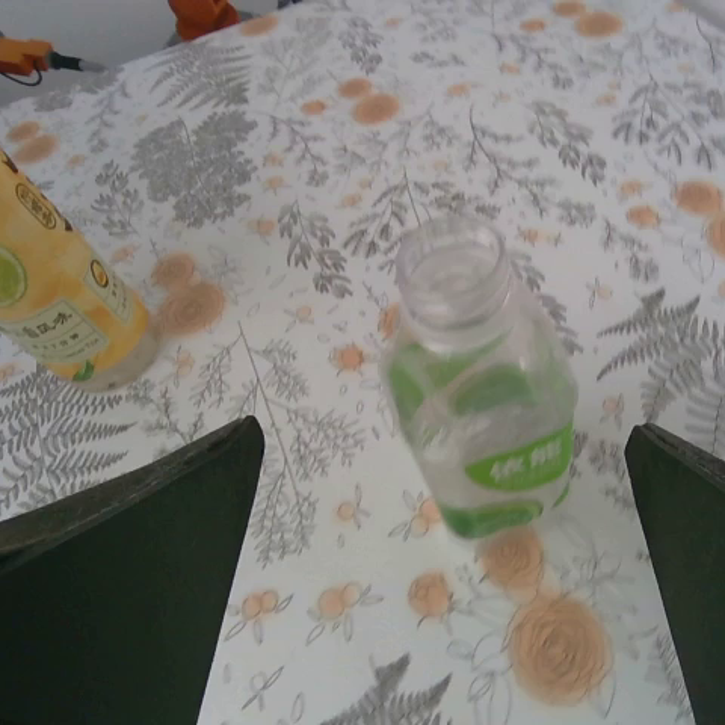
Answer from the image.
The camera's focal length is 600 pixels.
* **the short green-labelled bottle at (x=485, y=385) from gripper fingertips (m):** 0.026
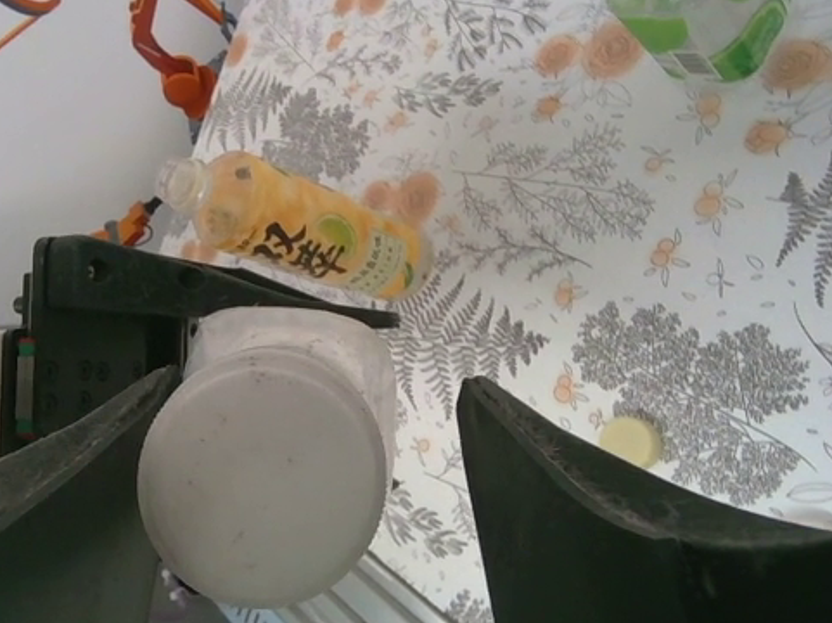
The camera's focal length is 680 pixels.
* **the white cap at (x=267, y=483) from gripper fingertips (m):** 0.048
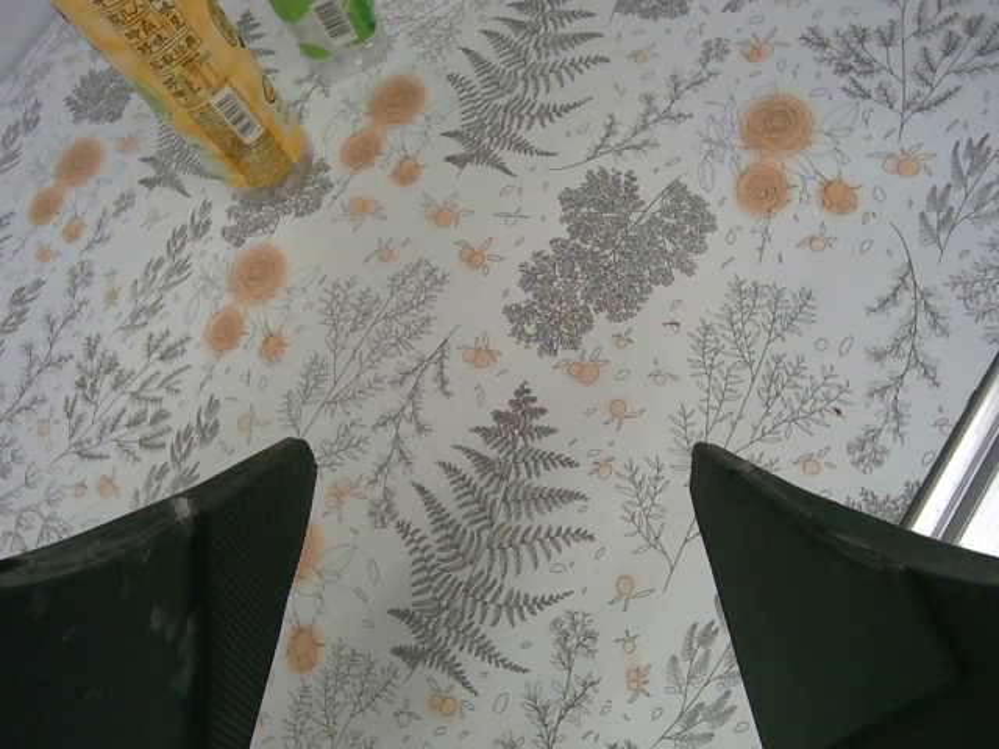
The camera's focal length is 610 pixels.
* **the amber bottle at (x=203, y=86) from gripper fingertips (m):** 0.277
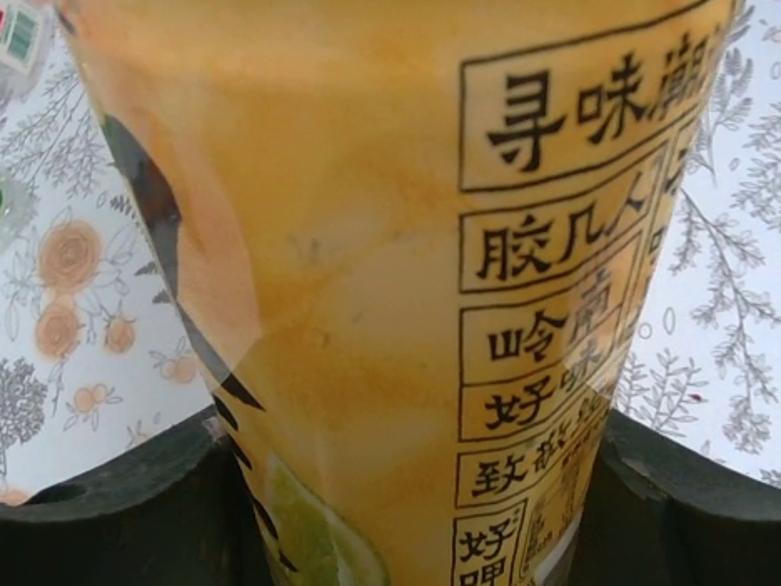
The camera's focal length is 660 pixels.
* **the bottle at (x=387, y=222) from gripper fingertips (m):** 0.107
